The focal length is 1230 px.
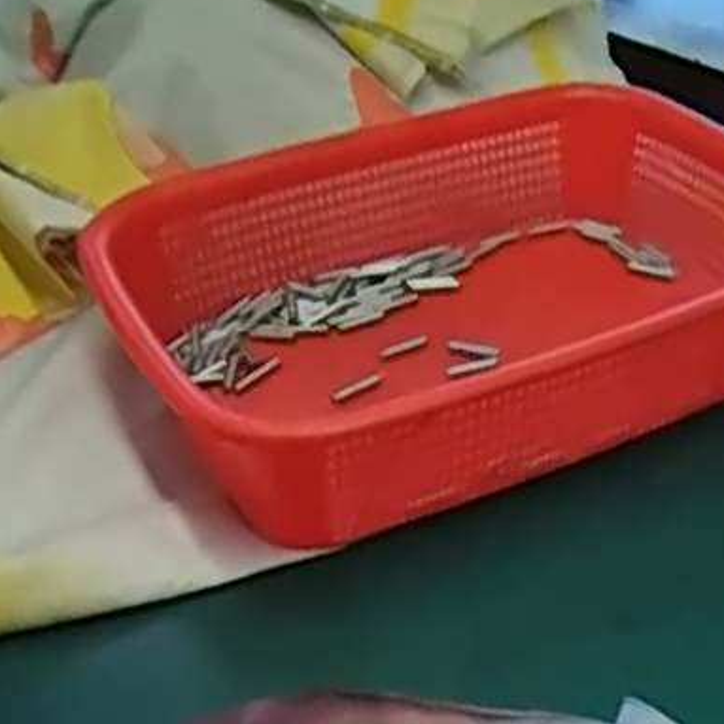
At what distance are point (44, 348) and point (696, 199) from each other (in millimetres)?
311

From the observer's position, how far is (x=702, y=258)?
57.5cm

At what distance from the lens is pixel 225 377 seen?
547mm

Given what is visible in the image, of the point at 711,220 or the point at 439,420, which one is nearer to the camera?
the point at 439,420

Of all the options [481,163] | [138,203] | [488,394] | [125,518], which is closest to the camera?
[488,394]

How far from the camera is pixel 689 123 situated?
571 mm

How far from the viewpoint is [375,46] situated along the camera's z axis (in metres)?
0.643

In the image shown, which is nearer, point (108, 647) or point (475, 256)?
point (108, 647)

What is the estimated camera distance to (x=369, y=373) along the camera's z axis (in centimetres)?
52.9

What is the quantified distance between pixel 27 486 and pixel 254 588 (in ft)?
0.344

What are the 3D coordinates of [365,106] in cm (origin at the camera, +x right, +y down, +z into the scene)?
(0.2, -12.9, 63.9)

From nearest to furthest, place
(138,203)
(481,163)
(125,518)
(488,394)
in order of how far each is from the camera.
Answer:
1. (488,394)
2. (125,518)
3. (138,203)
4. (481,163)

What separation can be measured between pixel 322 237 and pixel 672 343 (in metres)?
0.199

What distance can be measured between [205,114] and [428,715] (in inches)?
13.64

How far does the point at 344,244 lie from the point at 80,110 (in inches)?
5.49

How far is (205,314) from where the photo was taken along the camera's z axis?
58.7 cm

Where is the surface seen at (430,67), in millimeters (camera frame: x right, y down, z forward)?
(36, -154, 660)

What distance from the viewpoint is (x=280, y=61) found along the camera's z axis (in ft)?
2.083

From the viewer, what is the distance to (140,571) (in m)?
0.454

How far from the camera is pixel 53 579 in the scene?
446 mm

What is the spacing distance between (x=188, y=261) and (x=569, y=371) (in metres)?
0.206

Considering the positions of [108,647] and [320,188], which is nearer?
[108,647]

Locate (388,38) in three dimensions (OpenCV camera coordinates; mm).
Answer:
(14, -164, 644)
